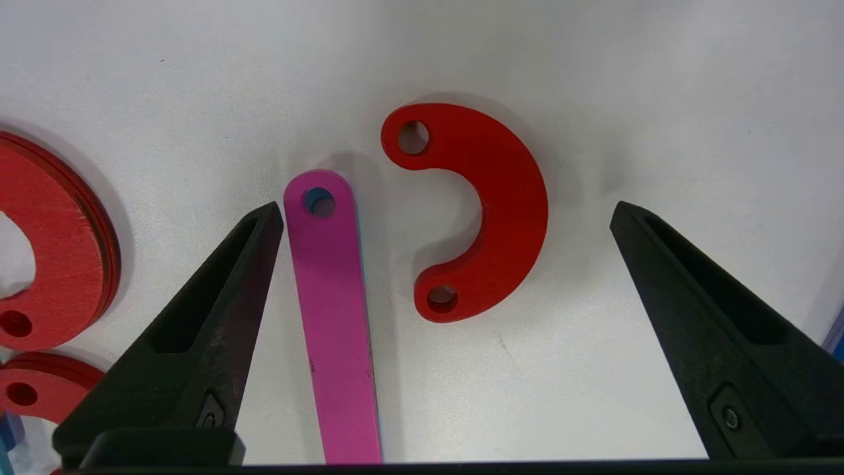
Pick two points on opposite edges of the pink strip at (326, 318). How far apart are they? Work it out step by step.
Actual size ≈ 2.0 cm
Opposite edges: (302, 321), (367, 314)
Apparent size = √((367 − 302)² + (321 − 314)²) = 65 px
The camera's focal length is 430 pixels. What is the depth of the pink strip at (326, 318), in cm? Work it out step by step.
Distance = focal length × actual size / apparent size = 430 × 2.0 / 65 = 13.2 cm
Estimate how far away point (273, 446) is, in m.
0.160
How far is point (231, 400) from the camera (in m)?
0.085
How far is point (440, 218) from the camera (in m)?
0.132
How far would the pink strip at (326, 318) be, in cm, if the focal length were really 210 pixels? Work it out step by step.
Distance = focal length × actual size / apparent size = 210 × 2.0 / 65 = 6.5 cm
